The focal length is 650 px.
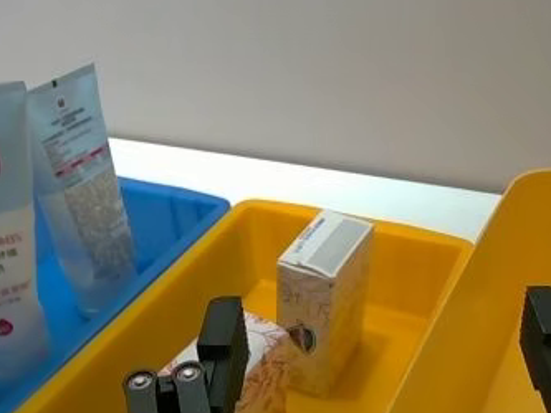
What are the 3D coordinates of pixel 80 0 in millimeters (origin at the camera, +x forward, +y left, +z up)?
(701, 196, 210)

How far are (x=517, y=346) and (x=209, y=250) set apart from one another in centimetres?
22.1

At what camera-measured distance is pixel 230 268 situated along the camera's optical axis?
481mm

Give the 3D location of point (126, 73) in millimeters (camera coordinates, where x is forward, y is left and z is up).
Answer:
(726, 156, 141)

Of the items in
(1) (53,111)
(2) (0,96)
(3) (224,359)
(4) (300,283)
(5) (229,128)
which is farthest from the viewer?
(5) (229,128)

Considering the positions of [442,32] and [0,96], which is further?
[442,32]

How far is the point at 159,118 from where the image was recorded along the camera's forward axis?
740mm

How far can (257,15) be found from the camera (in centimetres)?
62.3

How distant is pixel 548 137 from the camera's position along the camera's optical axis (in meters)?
0.560

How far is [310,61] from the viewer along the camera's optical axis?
2.055 feet

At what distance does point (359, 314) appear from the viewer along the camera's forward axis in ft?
1.369

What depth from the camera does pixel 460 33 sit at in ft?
1.803

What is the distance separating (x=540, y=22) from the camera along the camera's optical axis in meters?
0.516

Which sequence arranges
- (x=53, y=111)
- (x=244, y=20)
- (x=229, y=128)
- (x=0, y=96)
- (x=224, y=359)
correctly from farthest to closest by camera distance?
(x=229, y=128) → (x=244, y=20) → (x=53, y=111) → (x=0, y=96) → (x=224, y=359)

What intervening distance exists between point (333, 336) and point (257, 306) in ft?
0.419

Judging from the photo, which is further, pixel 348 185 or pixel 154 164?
pixel 154 164

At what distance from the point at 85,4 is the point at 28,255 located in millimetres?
404

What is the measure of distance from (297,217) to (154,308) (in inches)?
4.83

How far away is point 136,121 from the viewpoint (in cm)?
75.7

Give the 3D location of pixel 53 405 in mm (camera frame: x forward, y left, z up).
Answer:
(339, 111, -101)

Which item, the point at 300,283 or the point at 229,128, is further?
the point at 229,128

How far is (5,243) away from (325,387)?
0.649 ft

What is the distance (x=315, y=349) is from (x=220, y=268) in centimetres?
11.7
